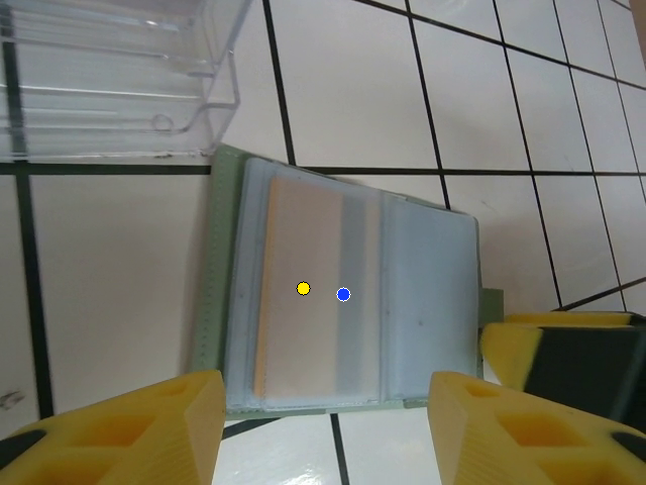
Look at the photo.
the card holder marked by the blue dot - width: 10 centimetres
